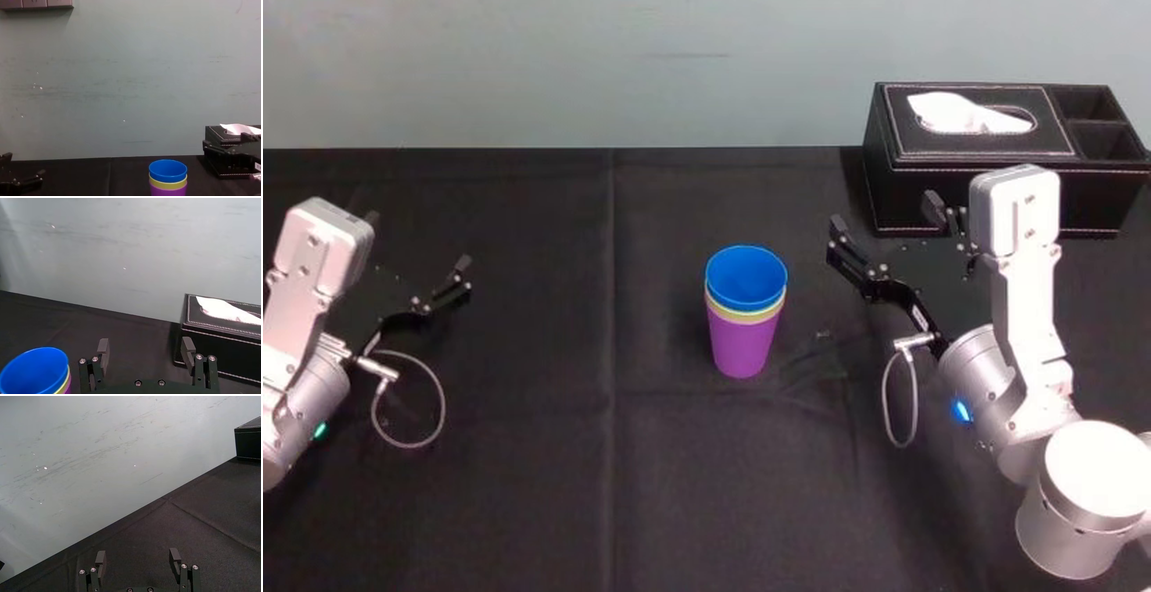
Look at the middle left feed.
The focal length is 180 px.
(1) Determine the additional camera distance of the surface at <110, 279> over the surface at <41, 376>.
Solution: 53.1 cm
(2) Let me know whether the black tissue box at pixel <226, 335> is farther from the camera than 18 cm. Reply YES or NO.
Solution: YES
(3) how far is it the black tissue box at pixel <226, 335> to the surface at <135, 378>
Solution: 16.4 cm
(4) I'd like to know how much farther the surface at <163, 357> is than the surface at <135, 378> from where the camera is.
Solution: 4.6 cm
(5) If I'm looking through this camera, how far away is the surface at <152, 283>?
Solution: 70.8 cm
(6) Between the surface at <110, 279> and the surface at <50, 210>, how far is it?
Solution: 36.3 cm
